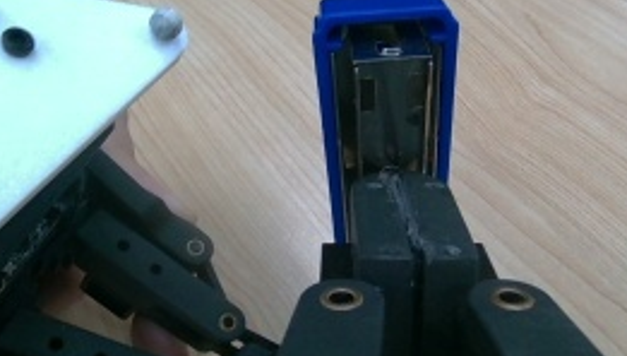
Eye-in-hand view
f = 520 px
How far is the raised lid at (385,82) from me, looking through this camera? Answer in a sentence. The camera is 4.8 in from the raised lid at (385,82).
Judging by depth only, is the spot at pixel (520,335) nearer to the viewer than the spot at pixel (73,253)? yes
For this image, is the camera closer to the spot at pixel (303,73) or not, when compared with the spot at pixel (308,217)? no
Estimate how far from the lens the spot at pixel (46,150) is. Tell me briefly. Roughly 2.6 in.
I want to know how far the spot at pixel (97,179) is from the camera. Tell me briefly. 4.8 in, roughly.
Estimate depth: the spot at pixel (404,70). Tell me briefly. Around 4.8 in.
